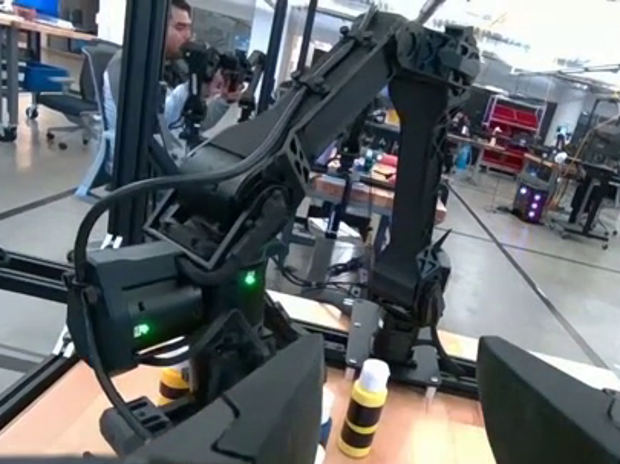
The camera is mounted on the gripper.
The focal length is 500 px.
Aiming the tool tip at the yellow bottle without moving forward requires 9 mm left and 243 mm down.
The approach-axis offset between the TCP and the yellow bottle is 309 mm.
